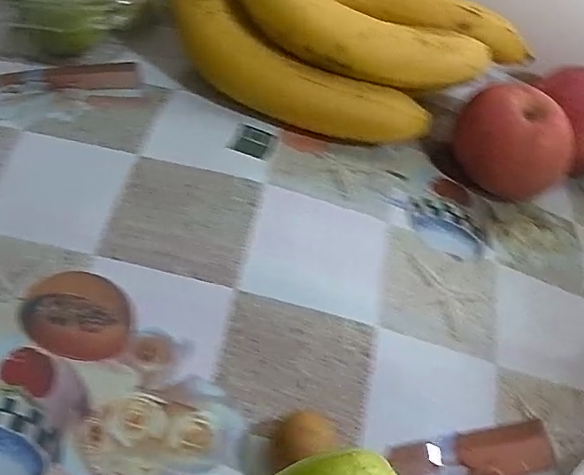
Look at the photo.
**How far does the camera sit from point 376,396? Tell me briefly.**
About 230 mm from the camera.

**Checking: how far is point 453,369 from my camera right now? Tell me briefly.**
About 247 mm.

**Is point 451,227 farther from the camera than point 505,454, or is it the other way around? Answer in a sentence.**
I think point 451,227.

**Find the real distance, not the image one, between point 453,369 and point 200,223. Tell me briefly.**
Looks like 140 mm.

